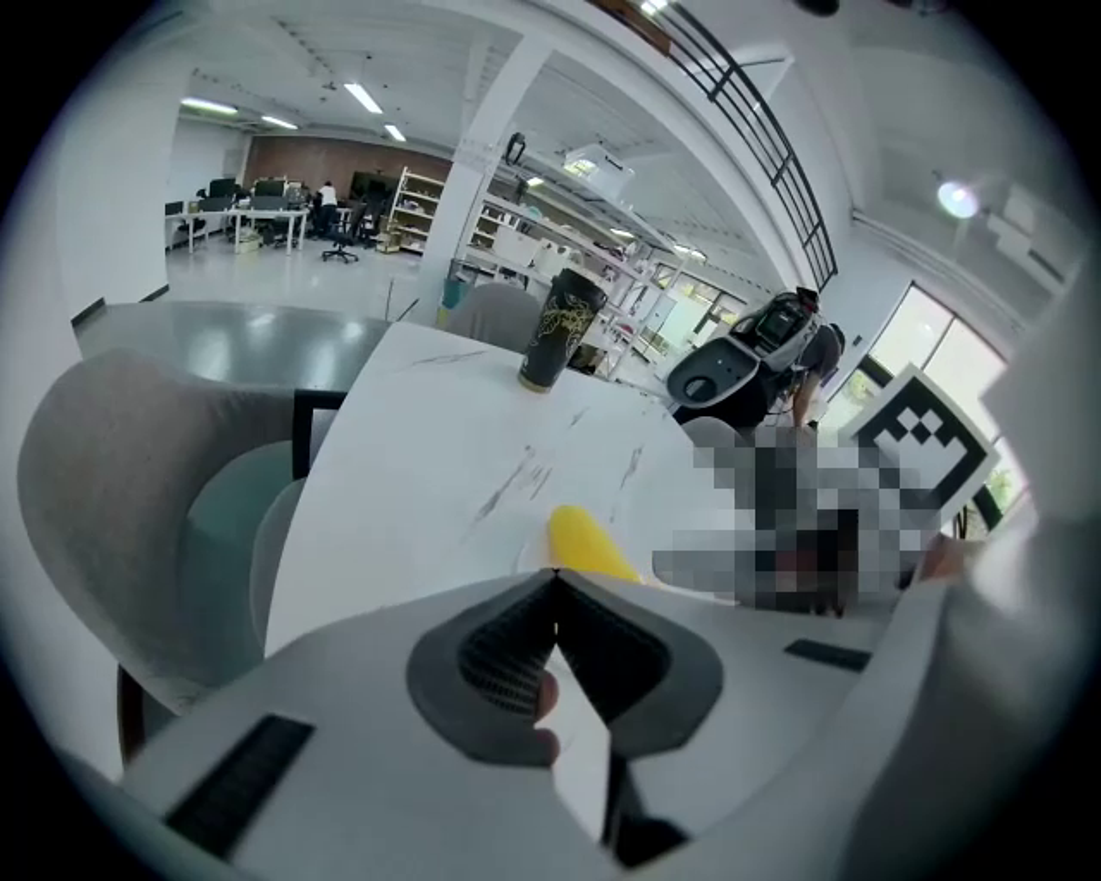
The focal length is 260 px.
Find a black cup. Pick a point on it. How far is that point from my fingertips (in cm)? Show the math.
Where the fingertips would meet: at (568, 561), depth ≈ 11.0 cm
Black cup: at (559, 329), depth ≈ 36.2 cm
Forward = object depth - fingertip depth = 36.2 - 11.0 = 25.2 cm
Right of the fingertips ≈ 0.6 cm
Down from the fingertips ≈ -21.8 cm
Total distance = √(forward² + right² + down²) = √(25.2² + 0.6² + (-21.8)²) = 33.3 cm
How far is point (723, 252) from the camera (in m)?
3.10
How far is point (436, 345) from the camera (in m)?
0.40
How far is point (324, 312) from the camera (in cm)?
161.0
